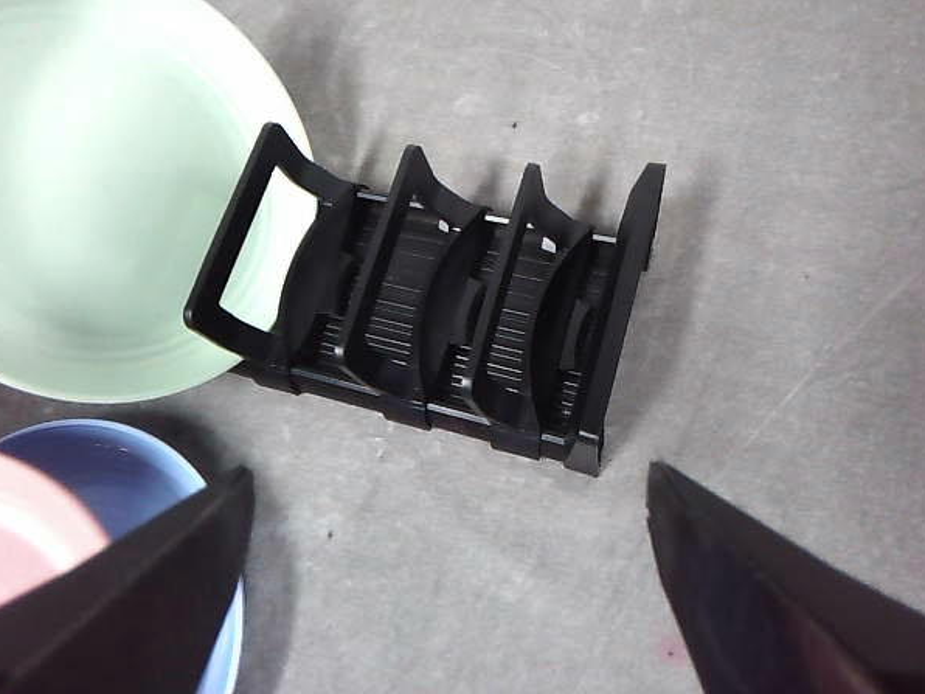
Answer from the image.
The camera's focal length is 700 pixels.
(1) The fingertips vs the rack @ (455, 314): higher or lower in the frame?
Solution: The fingertips are lower in the frame.
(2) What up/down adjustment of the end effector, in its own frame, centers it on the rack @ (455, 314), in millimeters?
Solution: Shift 50 mm down.
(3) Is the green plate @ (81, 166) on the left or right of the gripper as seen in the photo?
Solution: Left, I think.
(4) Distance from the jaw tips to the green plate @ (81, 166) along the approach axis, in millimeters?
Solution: Estimated 226 mm.
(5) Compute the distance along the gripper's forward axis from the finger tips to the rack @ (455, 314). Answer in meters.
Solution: I'd say 0.218 m.
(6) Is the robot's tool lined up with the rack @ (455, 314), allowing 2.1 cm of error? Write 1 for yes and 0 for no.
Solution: 0
